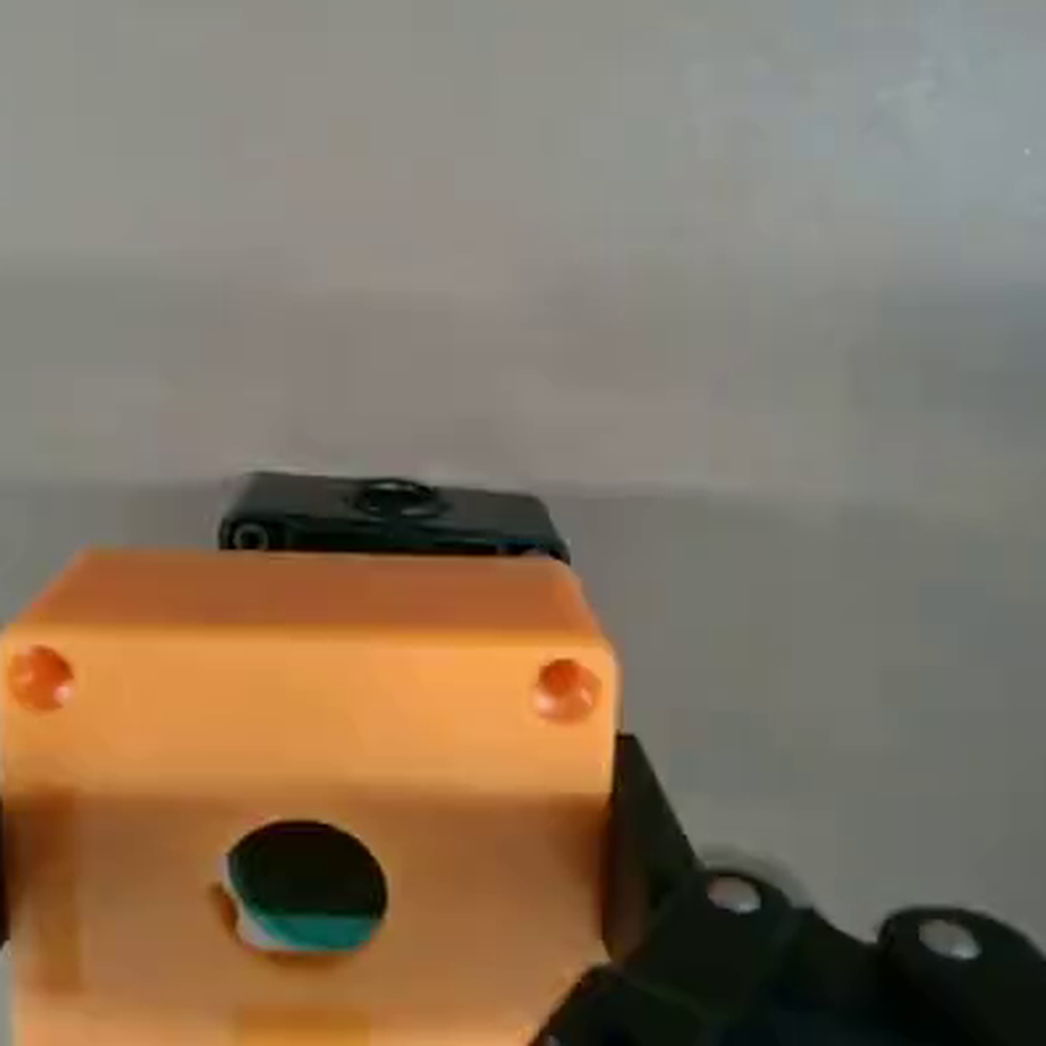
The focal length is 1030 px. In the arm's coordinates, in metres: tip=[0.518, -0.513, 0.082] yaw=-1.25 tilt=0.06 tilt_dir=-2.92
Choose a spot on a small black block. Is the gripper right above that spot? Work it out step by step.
Small black block: pixel (394, 519)
Going straight down, the gripper lands at: (320, 758)
Error right in the image ≈ 0.010 m
Error up in the image ≈ 0.022 m
Image right, in the arm's axes = (cos(yaw), sin(yaw)) = (cos(-1.25), sin(-1.25)) = (0.315, -0.949)
Image up, in the arm's axes = (-sin(yaw), cos(yaw)) = (0.949, 0.315)
Move = error right × image right + error up × image up = 0.010 × (0.315, -0.949) + 0.022 × (0.949, 0.315) = (0.024, -0.003) m
New position = tip + move = (0.518, -0.513) + (0.024, -0.003) = (0.542, -0.516) m
Length of the move = √(0.024² + (-0.003)²) = 0.024 m
Lined up (within 0.02 m)? 0.024 ≥ 0.02, so no
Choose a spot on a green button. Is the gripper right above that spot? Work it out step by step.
Green button: pixel (307, 925)
Going straight down, the gripper lands at: (320, 758)
Error right in the image ≈ 0.000 m
Error up in the image ≈ -0.007 m
Image right, in the arm's axes = (cos(yaw), sin(yaw)) = (cos(-1.25), sin(-1.25)) = (0.315, -0.949)
Image up, in the arm's axes = (-sin(yaw), cos(yaw)) = (0.949, 0.315)
Move = error right × image right + error up × image up = 0.000 × (0.315, -0.949) + (-0.007) × (0.949, 0.315) = (-0.007, -0.002) m
New position = tip + move = (0.518, -0.513) + (-0.007, -0.002) = (0.511, -0.515) m
Length of the move = √((-0.007)² + (-0.002)²) = 0.007 m
Lined up (within 0.02 m)? 0.007 < 0.02, so yes
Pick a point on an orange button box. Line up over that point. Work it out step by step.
Orange button box: pixel (307, 796)
Going straight down, the gripper lands at: (320, 758)
Error right in the image ≈ 0.001 m
Error up in the image ≈ 0.011 m, after correcting for the viewing angle (in raw pixels, the point is below the landing spot)
Image right, in the arm's axes = (cos(yaw), sin(yaw)) = (cos(-1.25), sin(-1.25)) = (0.315, -0.949)
Image up, in the arm's axes = (-sin(yaw), cos(yaw)) = (0.949, 0.315)
Move = error right × image right + error up × image up = 0.001 × (0.315, -0.949) + 0.011 × (0.949, 0.315) = (0.011, 0.003) m
New position = tip + move = (0.518, -0.513) + (0.011, 0.003) = (0.529, -0.510) m
Length of the move = √(0.011² + 0.003²) = 0.011 m
Lined up before moving (within 0.02 m)? 0.011 < 0.02, so yes
